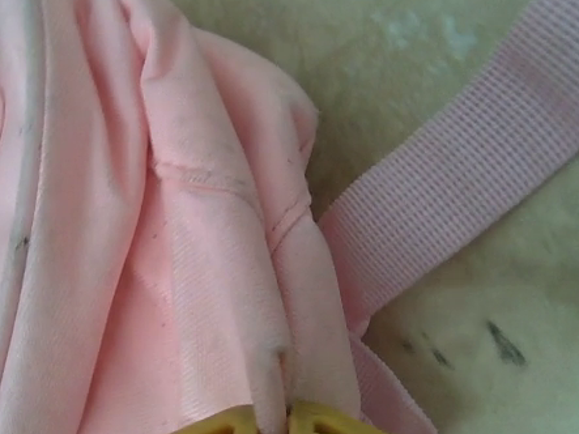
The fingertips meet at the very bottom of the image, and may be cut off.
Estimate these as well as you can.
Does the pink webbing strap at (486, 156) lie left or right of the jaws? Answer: Right.
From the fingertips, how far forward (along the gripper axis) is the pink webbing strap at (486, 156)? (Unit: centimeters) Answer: 3.3 cm.
